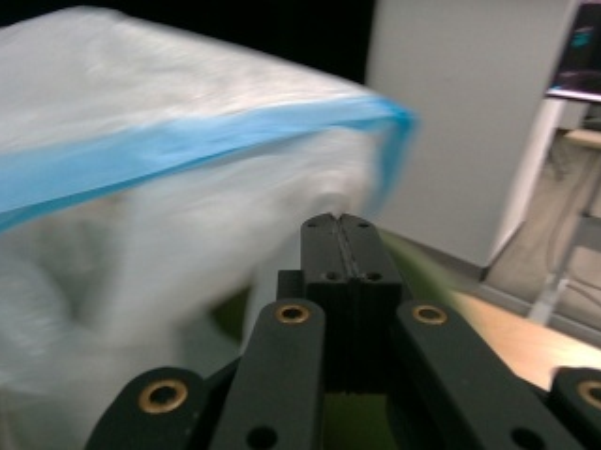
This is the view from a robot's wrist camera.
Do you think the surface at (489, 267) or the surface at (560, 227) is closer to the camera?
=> Of the surface at (489, 267) and the surface at (560, 227), the shallower in depth is the surface at (489, 267).
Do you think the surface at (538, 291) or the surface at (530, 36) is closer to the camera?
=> Of the surface at (538, 291) and the surface at (530, 36), the shallower in depth is the surface at (530, 36).
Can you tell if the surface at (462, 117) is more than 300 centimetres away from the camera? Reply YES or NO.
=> NO
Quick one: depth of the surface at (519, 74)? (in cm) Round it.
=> In this image, the depth of the surface at (519, 74) is roughly 155 centimetres.
